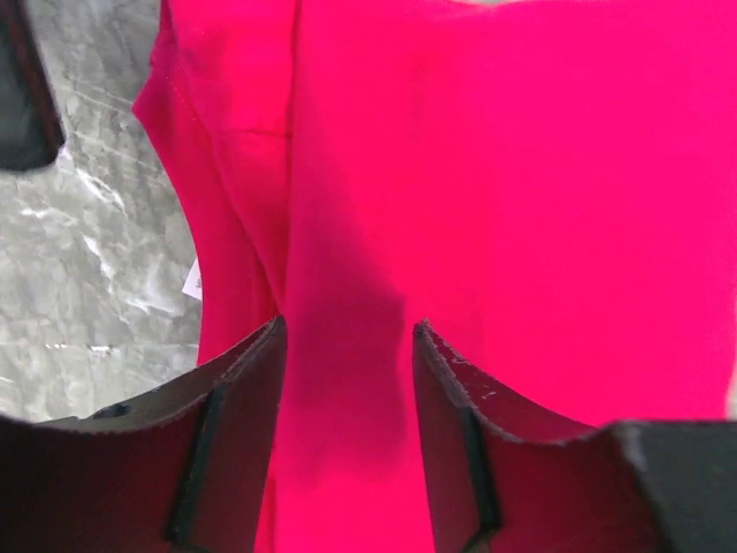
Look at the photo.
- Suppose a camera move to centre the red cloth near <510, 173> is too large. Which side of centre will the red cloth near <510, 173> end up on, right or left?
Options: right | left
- left
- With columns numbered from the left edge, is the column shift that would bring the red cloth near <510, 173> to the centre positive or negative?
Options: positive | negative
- negative
